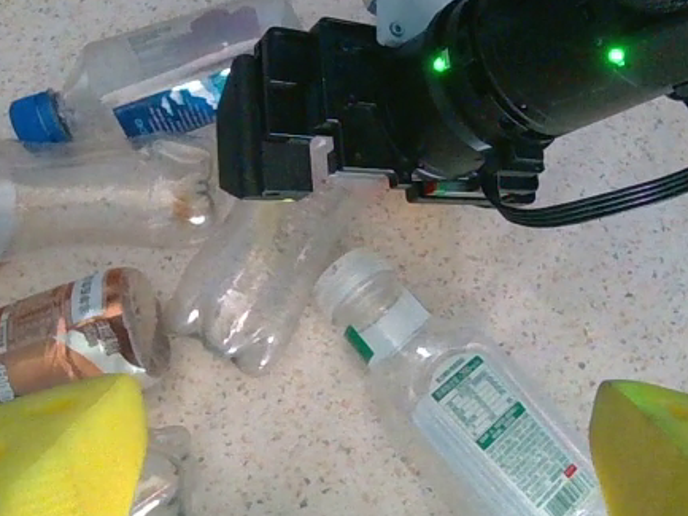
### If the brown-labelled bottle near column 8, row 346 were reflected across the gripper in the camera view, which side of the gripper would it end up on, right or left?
right

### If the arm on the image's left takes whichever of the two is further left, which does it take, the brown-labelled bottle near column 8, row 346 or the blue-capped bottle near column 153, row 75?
the brown-labelled bottle

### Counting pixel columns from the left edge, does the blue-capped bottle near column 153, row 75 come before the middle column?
yes

